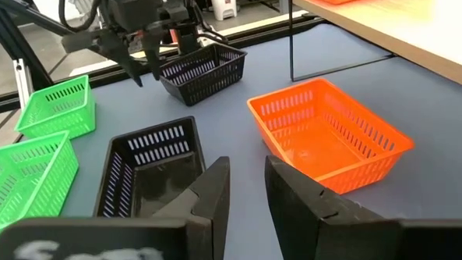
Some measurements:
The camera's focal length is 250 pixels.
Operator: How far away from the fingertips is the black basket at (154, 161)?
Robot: 0.241 m
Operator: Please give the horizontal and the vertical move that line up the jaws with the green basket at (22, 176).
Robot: left: 0.289 m, down: 0.137 m
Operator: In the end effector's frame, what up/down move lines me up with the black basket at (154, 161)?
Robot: down: 0.106 m
